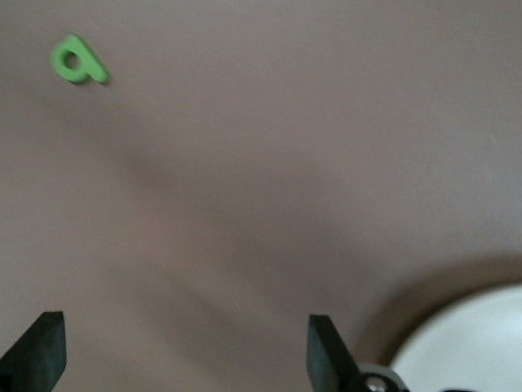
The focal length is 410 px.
What's the remaining forward stroke to the beige plate near (481,344)? Give it in inches. Answer in JSON.

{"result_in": 4}

Which way, up or down in the wrist camera picture, should the jaws move so they point straight at the beige plate near (481,344)? Answer in JSON.

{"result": "down"}

From the jaws, how far left or right is the beige plate near (481,344)? Give it in inches. Answer in JSON. Use signs: + is right.

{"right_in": 8}

